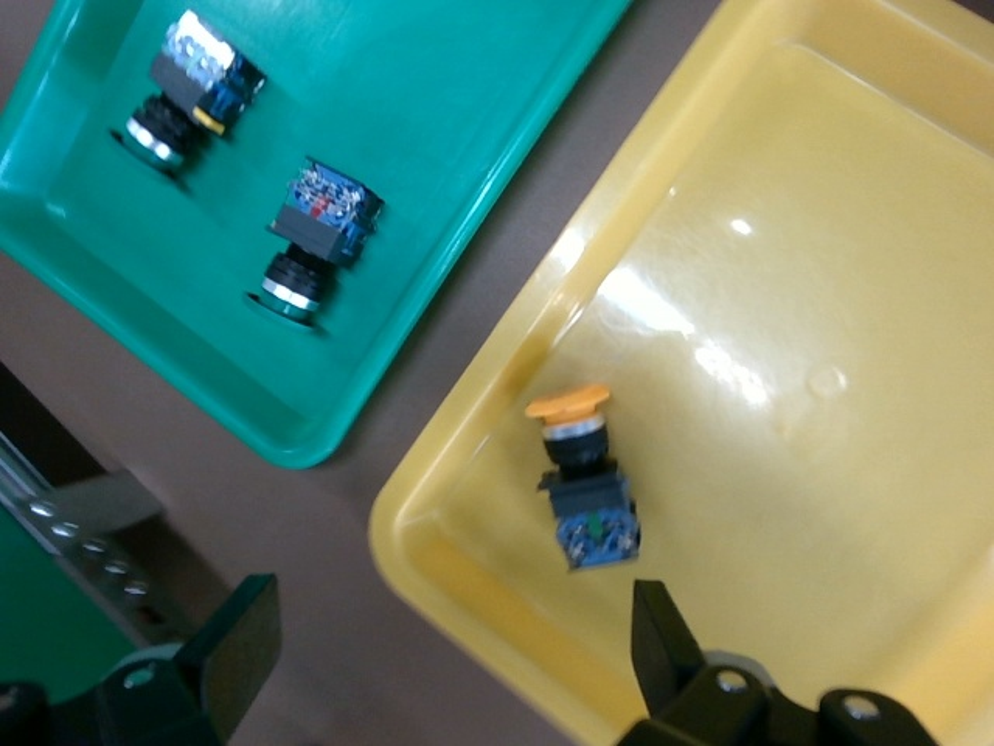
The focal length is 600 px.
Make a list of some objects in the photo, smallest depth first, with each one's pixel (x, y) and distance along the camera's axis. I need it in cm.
- yellow plastic tray: [781, 282]; 26.9 cm
- green plastic tray: [435, 104]; 29.5 cm

